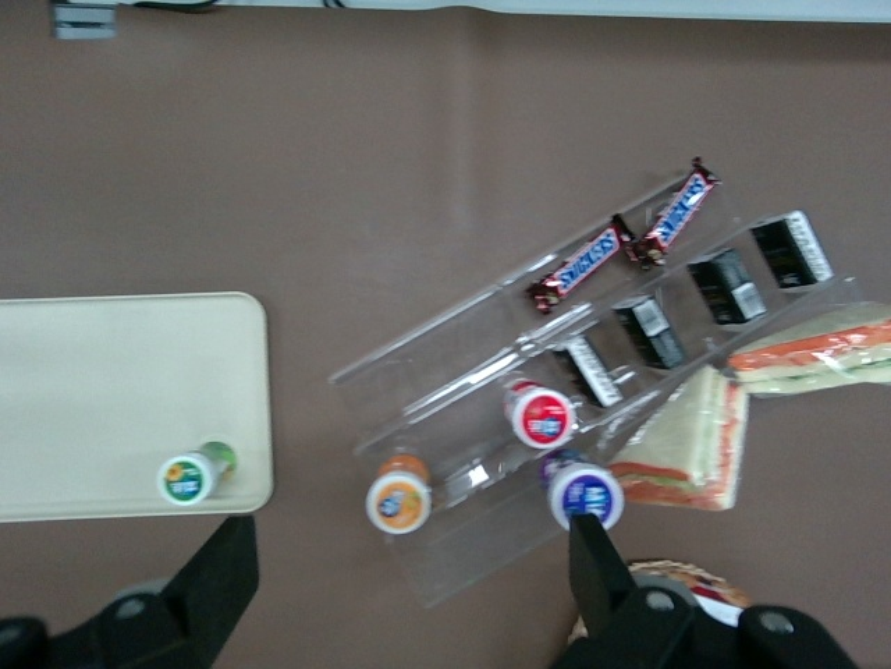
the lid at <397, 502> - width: 5.8cm
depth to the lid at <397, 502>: 48.7cm
